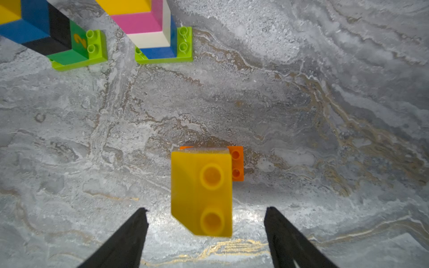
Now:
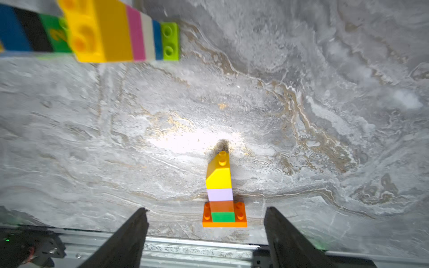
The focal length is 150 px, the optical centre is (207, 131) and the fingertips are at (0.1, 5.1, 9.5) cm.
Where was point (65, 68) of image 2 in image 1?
[75, 79]
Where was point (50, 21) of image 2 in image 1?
[76, 29]
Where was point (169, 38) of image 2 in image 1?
[184, 36]
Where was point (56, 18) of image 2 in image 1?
[81, 28]
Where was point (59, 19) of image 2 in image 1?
[84, 30]
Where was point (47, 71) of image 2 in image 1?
[56, 83]
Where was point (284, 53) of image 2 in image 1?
[296, 46]
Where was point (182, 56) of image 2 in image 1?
[195, 57]
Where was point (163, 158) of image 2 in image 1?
[164, 181]
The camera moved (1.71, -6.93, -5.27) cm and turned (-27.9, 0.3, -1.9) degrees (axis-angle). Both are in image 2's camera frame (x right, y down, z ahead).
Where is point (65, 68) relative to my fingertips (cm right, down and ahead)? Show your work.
Same point in image 1: (75, 79)
Lens distortion: small
Without the rotation = (75, 79) rotated by (27.9, -0.3, 1.9) degrees = (24, -38)
Disparity in y = -38 - 68 = -106 px
Pixels from centre = -38 - 131 = -169 px
Depth = (focal length · move down - pixels from centre · move ahead) / disparity = (150 · (-6.93) - (-169) · (-5.27)) / (-106) = (-1039.5 - 890.63) / (-106) = -1930.13 / (-106) = 18.2 cm
Right of the camera ≈ -17.3 cm
Down from the camera ≈ -7.1 cm
Offset = (right, down, depth) - fingertips = (-17.3, -7.1, 18.2) - (0.1, 5.1, 9.5) = (-17.4, -12.2, 8.7) cm
Would the fingertips close on that exact spot? no
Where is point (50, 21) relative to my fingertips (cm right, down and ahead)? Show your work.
Same point in image 1: (76, 29)
Lens distortion: small
Without the rotation = (76, 29) rotated by (27.9, -0.3, 1.9) degrees = (-22, -165)
Disparity in y = -165 - 21 = -186 px
Pixels from centre = -165 - 131 = -296 px
Depth = (focal length · move down - pixels from centre · move ahead) / disparity = (150 · (-6.93) - (-296) · (-5.27)) / (-186) = (-1039.5 - 1559.92) / (-186) = -2599.42 / (-186) = 14.0 cm
Right of the camera ≈ -14.7 cm
Down from the camera ≈ -9.5 cm
Offset = (right, down, depth) - fingertips = (-14.7, -9.5, 14.0) - (0.1, 5.1, 9.5) = (-14.8, -14.6, 4.5) cm
Would the fingertips close on that exact spot? no
